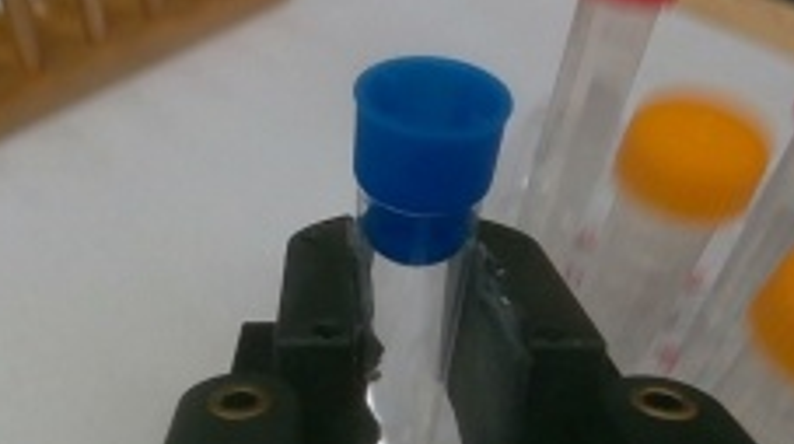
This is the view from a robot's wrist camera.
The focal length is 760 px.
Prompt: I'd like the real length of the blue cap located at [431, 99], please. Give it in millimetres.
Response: about 19 millimetres

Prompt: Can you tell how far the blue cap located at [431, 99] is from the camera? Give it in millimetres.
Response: about 67 millimetres

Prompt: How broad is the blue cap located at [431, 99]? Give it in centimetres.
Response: about 1.2 centimetres

